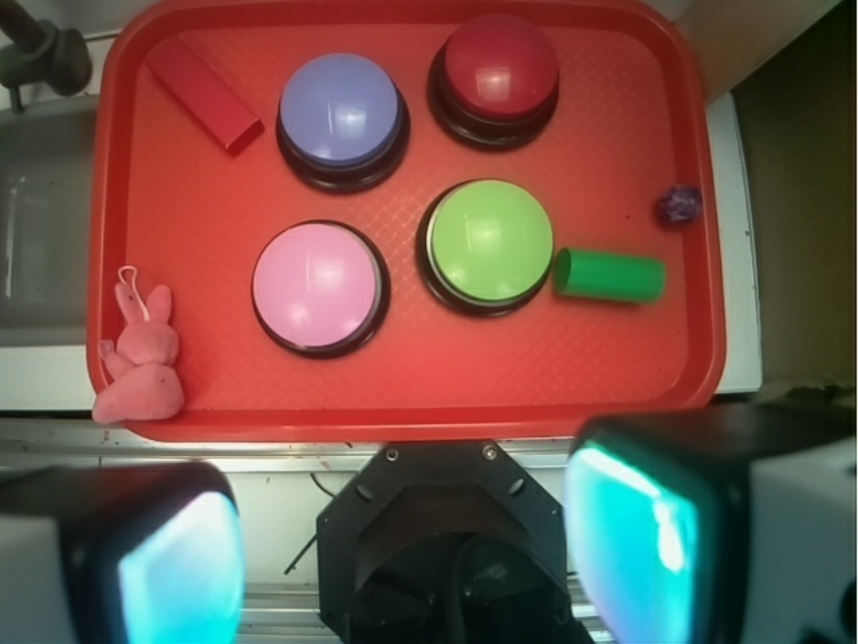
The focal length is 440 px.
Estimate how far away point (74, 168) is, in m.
0.30
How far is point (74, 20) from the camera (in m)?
0.29
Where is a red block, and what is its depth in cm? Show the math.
Position in the image: (205, 95)
Opposite edges: (186, 111), (219, 79)
Size in pixels = √((219 - 186)² + (111 - 79)²) = 46 px
Physical size ≈ 3.1 cm
Distance = focal length · physical size / size in pixels = 440 · 3.1 / 46 = 29.7 cm
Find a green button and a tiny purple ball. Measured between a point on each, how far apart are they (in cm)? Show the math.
Green button: at (489, 242), depth ≈ 25.8 cm
Tiny purple ball: at (679, 205), depth ≈ 27.4 cm
Difference in the image plane ≈ 12.9 cm
Depth difference = 27.4 - 25.8 = 1.6 cm
Total distance = √(difference in the image plane² + depth difference²) = √(12.9² + 1.6²) = 13.0 cm
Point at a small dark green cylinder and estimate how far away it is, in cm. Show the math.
Position in the image: (610, 273)
Opposite edges: (555, 271), (665, 282)
Size in pixels = √((665 - 555)² + (282 - 271)²) = 111 px
Physical size ≈ 6.6 cm
Distance = focal length · physical size / size in pixels = 440 · 6.6 / 111 = 26.2 cm
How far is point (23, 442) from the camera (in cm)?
28.8
